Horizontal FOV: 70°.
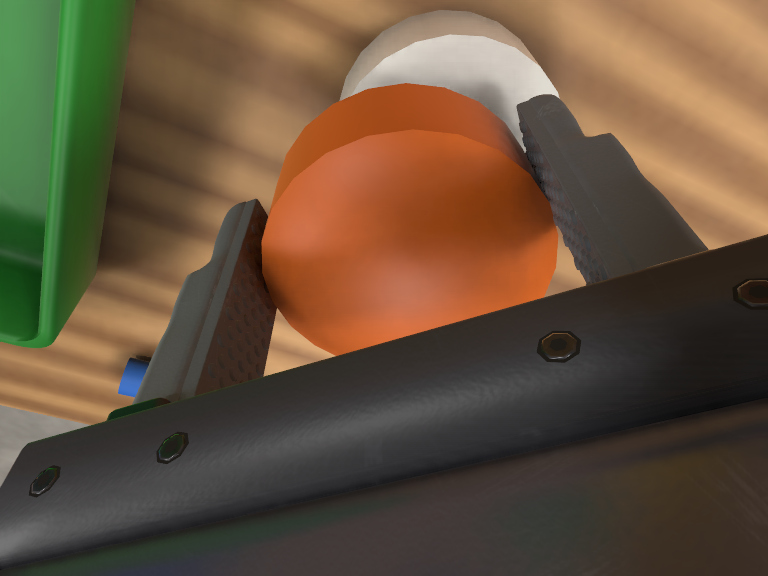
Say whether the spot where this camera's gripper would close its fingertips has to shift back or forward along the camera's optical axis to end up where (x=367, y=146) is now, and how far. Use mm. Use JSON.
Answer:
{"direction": "back", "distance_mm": 38}

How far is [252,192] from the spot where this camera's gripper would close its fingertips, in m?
0.081

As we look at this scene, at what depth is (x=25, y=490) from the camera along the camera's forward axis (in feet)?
0.249

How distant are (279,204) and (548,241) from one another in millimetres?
64

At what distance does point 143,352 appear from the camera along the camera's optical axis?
26.8 centimetres

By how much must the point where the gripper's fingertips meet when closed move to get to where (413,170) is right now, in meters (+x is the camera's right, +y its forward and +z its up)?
(0.004, -0.039, -0.005)

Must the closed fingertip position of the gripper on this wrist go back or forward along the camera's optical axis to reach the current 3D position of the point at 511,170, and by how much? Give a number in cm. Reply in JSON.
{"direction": "back", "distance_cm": 3.4}

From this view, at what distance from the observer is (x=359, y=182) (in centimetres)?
11.6

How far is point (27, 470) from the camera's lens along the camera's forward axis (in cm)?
7.9

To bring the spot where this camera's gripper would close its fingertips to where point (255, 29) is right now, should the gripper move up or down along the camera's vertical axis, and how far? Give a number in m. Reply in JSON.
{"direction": "up", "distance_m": 0.054}

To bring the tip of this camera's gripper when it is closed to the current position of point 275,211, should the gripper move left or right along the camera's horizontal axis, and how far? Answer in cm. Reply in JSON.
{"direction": "left", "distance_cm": 2.7}

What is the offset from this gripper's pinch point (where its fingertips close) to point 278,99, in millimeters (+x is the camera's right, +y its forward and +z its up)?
(-39, 37, 36)

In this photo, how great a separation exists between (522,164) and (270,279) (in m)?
0.066

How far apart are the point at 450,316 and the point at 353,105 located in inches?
2.24

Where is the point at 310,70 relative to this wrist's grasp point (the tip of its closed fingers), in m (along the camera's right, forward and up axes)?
(-0.027, 0.031, 0.044)

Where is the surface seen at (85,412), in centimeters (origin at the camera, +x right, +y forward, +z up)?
(-16.2, 29.7, -6.8)

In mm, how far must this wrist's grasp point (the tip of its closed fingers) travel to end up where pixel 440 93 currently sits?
29

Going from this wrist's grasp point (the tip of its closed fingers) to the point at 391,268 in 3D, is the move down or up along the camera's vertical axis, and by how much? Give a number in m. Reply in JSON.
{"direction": "down", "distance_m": 0.025}

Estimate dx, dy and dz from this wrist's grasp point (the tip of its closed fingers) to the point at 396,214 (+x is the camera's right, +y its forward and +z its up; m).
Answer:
(0.000, -0.035, -0.014)

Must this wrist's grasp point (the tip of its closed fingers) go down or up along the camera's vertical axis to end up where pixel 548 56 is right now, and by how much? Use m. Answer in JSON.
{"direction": "up", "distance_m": 0.048}
